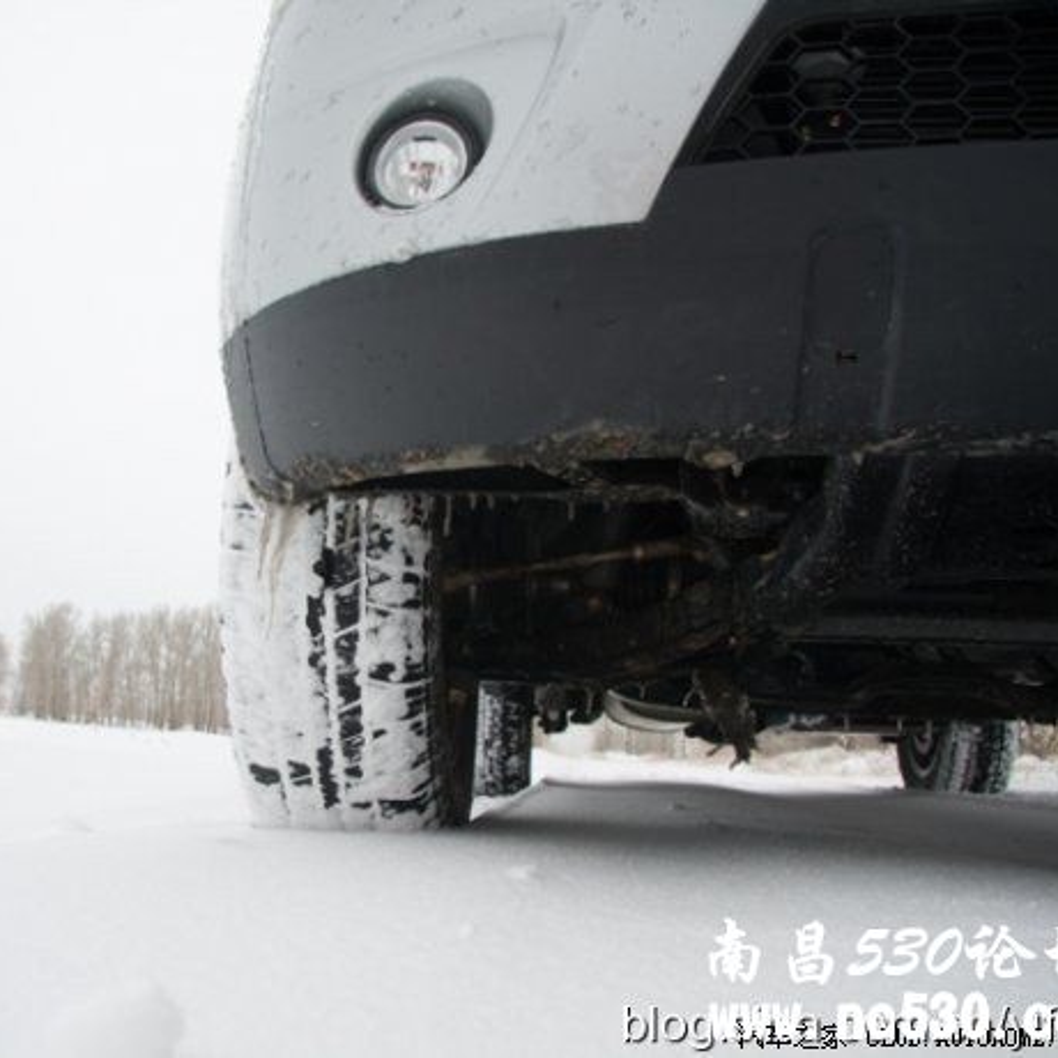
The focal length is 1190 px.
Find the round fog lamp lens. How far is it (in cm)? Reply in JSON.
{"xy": [419, 164], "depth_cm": 93.3}
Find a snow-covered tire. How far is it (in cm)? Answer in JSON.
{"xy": [341, 665], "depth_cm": 126.6}
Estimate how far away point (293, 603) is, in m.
1.254
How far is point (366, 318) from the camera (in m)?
0.930
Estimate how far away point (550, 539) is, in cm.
140.2
